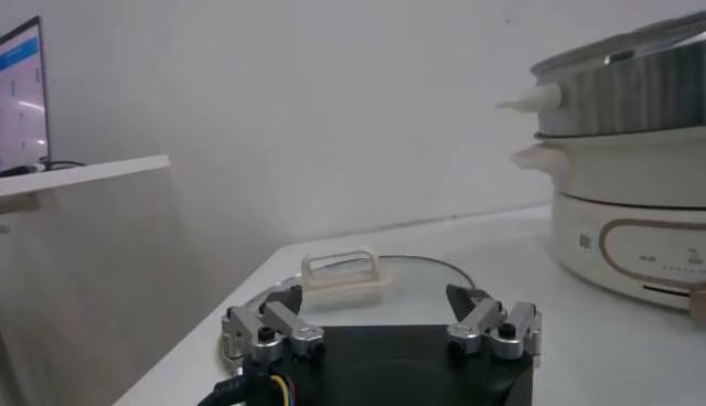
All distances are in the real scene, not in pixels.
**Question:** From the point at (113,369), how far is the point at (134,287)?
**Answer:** about 25.2 centimetres

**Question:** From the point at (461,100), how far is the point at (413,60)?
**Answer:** about 11.3 centimetres

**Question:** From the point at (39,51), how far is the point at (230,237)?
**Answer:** about 46.5 centimetres

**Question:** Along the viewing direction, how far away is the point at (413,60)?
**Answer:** about 64.5 centimetres

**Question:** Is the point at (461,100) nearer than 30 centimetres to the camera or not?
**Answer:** no

